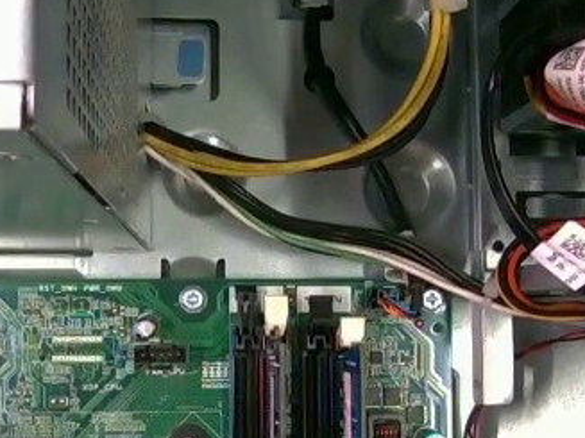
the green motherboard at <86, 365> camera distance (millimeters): 205
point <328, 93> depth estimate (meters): 0.233
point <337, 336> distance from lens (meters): 0.200
